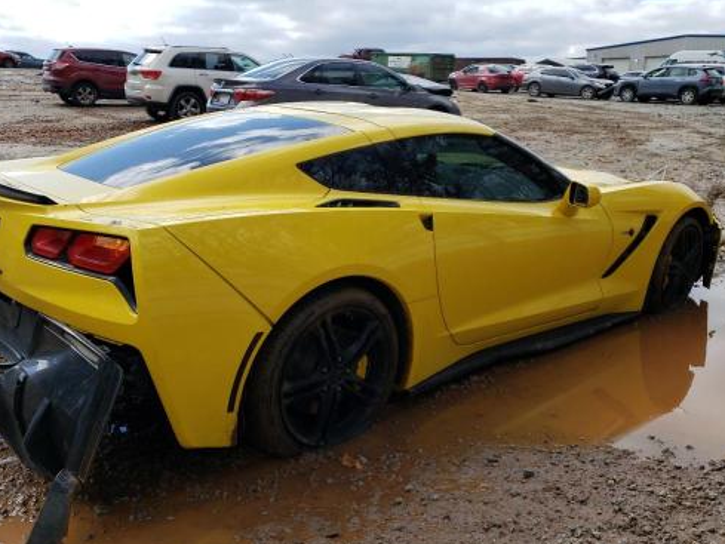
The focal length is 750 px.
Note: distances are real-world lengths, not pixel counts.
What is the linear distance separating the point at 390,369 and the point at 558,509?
92 centimetres

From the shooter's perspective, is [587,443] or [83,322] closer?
[83,322]

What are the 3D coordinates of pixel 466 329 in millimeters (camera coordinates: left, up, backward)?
(-500, -280, -3607)

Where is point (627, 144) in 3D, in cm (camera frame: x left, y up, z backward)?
(-522, 250, -1496)

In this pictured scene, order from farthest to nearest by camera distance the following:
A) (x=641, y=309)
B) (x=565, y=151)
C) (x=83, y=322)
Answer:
(x=565, y=151)
(x=641, y=309)
(x=83, y=322)

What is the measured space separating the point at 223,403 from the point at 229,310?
0.36 m

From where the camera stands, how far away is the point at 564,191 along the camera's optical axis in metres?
4.21

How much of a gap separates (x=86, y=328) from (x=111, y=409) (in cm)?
29

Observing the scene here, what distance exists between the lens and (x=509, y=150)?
409 centimetres

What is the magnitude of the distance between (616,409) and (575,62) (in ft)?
154

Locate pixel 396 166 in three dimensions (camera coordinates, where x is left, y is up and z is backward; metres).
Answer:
(-0.16, 0.48, -3.46)

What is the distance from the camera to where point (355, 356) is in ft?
10.4

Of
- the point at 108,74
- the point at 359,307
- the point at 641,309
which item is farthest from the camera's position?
the point at 108,74

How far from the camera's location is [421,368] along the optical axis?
3476mm

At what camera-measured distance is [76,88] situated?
19.9 meters

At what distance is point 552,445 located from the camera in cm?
340

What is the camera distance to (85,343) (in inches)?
100

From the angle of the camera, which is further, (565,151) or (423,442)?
(565,151)

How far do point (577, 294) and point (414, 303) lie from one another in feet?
4.45

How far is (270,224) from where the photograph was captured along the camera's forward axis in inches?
111

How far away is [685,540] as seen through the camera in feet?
8.67

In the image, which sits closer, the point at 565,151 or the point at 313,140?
the point at 313,140

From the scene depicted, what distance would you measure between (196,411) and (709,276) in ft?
13.6
